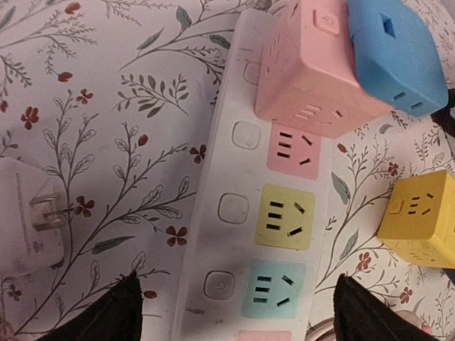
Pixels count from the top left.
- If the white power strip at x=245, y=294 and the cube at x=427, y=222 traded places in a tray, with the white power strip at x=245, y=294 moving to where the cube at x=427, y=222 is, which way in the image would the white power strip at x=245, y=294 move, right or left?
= right
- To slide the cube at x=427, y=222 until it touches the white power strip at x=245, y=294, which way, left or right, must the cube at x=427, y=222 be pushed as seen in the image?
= left
